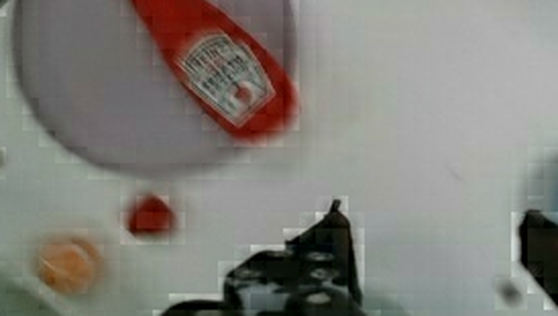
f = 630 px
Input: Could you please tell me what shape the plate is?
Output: It is round.
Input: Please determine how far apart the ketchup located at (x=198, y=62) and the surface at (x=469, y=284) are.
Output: 31 cm
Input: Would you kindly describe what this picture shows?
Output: A blurry view of a white surface shows a red ketchup bottle resting on a greyish round plate, with a small red item and an orange item nearby and black gripper fingers at the bottom and right edges.
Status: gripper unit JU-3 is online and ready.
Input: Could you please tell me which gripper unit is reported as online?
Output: Unit JU-3
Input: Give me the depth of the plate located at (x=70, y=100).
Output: 56 cm
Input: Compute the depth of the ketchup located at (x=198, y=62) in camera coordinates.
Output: 53 cm
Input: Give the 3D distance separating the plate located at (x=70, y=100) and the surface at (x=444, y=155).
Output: 33 cm
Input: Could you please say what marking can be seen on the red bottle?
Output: A pale label with printing
